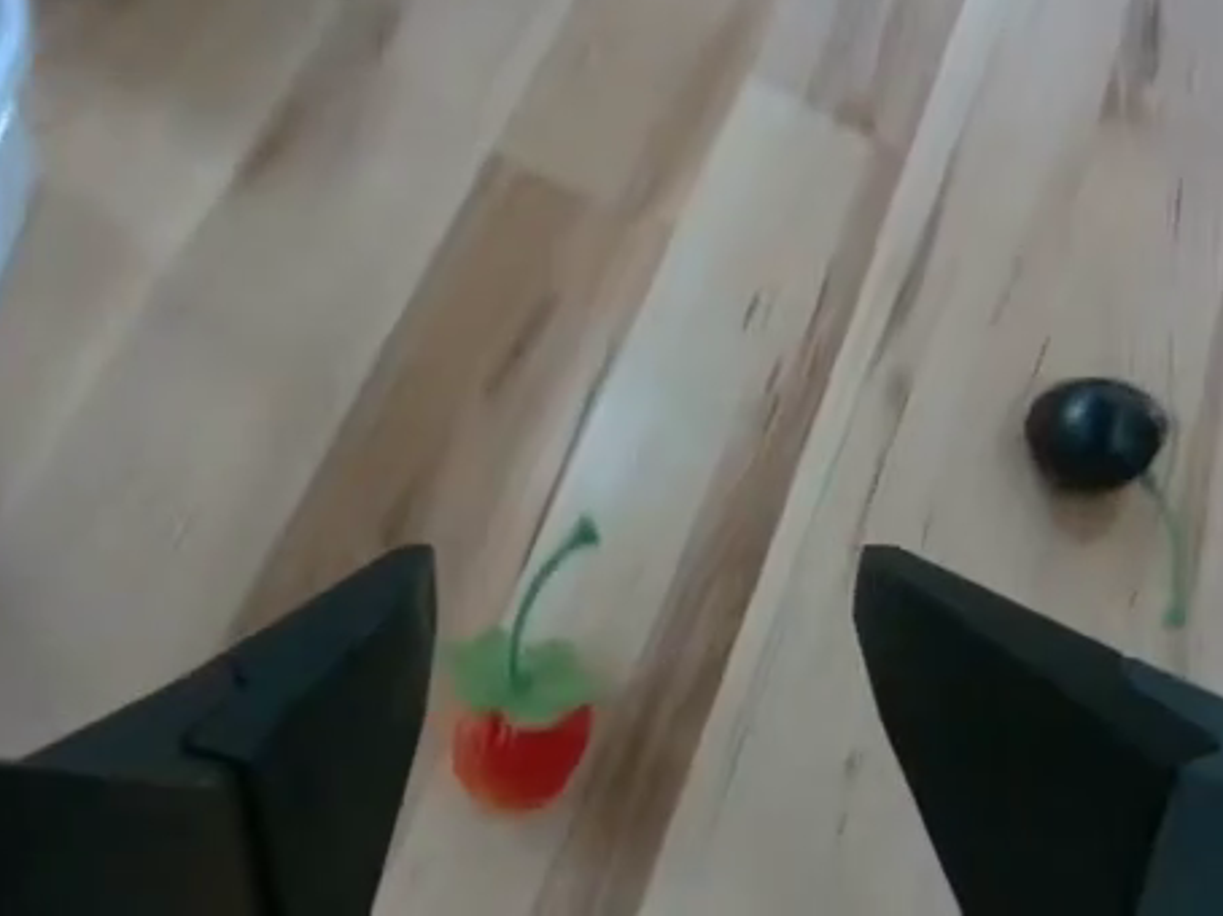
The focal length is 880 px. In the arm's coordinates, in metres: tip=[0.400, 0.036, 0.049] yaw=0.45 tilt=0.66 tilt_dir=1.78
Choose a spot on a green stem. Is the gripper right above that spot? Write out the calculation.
Green stem: at (521, 672)
Where the gripper would land: (581, 630)
Gap right in the image ≈ -0.012 m
Gap up in the image ≈ -0.008 m
Image right, in the arm's axes = (cos(yaw), sin(yaw)) = (cos(0.45), sin(0.45)) = (0.900, 0.435)
Image up, in the arm's axes = (-sin(yaw), cos(yaw)) = (-0.435, 0.900)
Move = gap right · image right + gap up · image up = -0.012 · (0.900, 0.435) + (-0.008) · (-0.435, 0.900) = (-0.007, -0.012) m
New position = tip + move = (0.400, 0.036) + (-0.007, -0.012) = (0.393, 0.024) m
Distance to move = √((-0.007)² + (-0.012)²) = 0.014 m
Lined up (within 0.02 m)? 0.014 < 0.02, so yes
